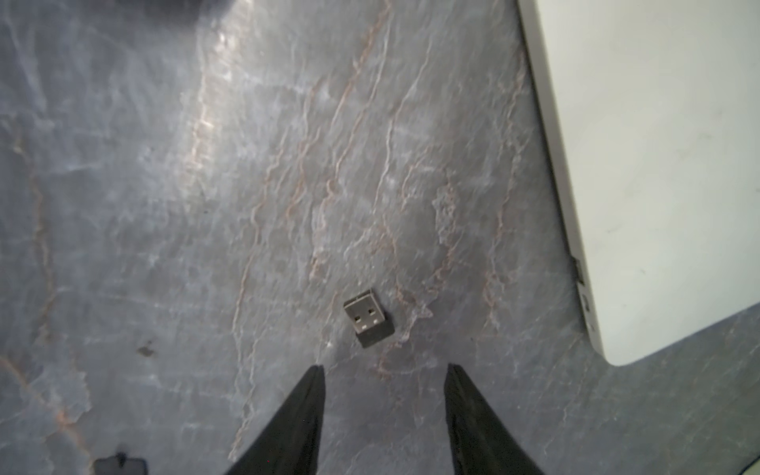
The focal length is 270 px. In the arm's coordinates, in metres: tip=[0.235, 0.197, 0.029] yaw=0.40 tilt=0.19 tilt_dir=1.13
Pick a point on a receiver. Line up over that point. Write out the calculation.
Receiver: pixel (369, 318)
Where the gripper would land: (377, 345)
Gap right in the picture: about -0.003 m
Gap up in the picture: about 0.013 m
Picture right, in the arm's axes = (cos(yaw), sin(yaw)) = (cos(0.40), sin(0.40)) = (0.921, 0.389)
Picture up, in the arm's axes = (-sin(yaw), cos(yaw)) = (-0.389, 0.921)
Move = gap right * picture right + gap up * picture up = -0.003 * (0.921, 0.389) + 0.013 * (-0.389, 0.921) = (-0.008, 0.011) m
New position = tip + move = (0.235, 0.197) + (-0.008, 0.011) = (0.227, 0.208) m
Length of the move = sqrt((-0.008)^2 + 0.011^2) = 0.014 m
Lined up before the move (within 0.02 m)? 0.014 < 0.02, so yes
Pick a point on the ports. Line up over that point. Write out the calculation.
Ports: pixel (579, 270)
Where the gripper would land: (377, 345)
Gap right in the picture: about 0.080 m
Gap up in the picture: about 0.030 m
Picture right, in the arm's axes = (cos(yaw), sin(yaw)) = (cos(0.40), sin(0.40)) = (0.921, 0.389)
Picture up, in the arm's axes = (-sin(yaw), cos(yaw)) = (-0.389, 0.921)
Move = gap right * picture right + gap up * picture up = 0.080 * (0.921, 0.389) + 0.030 * (-0.389, 0.921) = (0.062, 0.059) m
New position = tip + move = (0.235, 0.197) + (0.062, 0.059) = (0.297, 0.256) m
Length of the move = sqrt(0.062^2 + 0.059^2) = 0.086 m
Lined up before the move (within 0.02 m)? 0.086 >= 0.02, so no
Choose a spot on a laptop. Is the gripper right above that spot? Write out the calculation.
Laptop: pixel (658, 164)
Where the gripper would land: (377, 345)
Gap right in the picture: about 0.091 m
Gap up in the picture: about 0.070 m
Picture right, in the arm's axes = (cos(yaw), sin(yaw)) = (cos(0.40), sin(0.40)) = (0.921, 0.389)
Picture up, in the arm's axes = (-sin(yaw), cos(yaw)) = (-0.389, 0.921)
Move = gap right * picture right + gap up * picture up = 0.091 * (0.921, 0.389) + 0.070 * (-0.389, 0.921) = (0.057, 0.100) m
New position = tip + move = (0.235, 0.197) + (0.057, 0.100) = (0.292, 0.297) m
Length of the move = sqrt(0.057^2 + 0.100^2) = 0.115 m
Lined up (within 0.02 m)? 0.115 >= 0.02, so no
